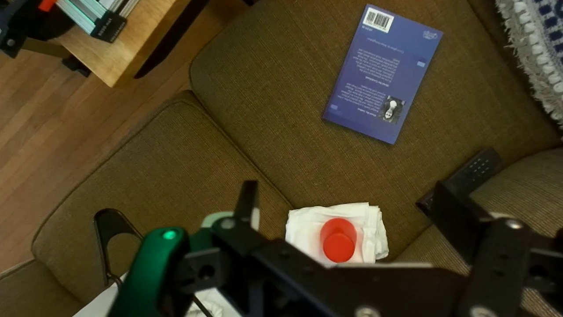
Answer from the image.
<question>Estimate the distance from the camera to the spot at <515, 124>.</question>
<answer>approximately 25.3 inches</answer>
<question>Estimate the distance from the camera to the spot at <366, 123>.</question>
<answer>approximately 25.7 inches</answer>
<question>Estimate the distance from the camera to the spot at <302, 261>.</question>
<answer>approximately 3.5 inches</answer>
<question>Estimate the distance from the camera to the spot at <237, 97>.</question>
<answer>approximately 26.7 inches</answer>
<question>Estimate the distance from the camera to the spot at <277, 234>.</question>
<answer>approximately 28.4 inches</answer>
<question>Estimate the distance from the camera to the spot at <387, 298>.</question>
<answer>approximately 3.3 inches</answer>
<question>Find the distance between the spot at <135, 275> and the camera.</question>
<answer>approximately 3.5 inches</answer>
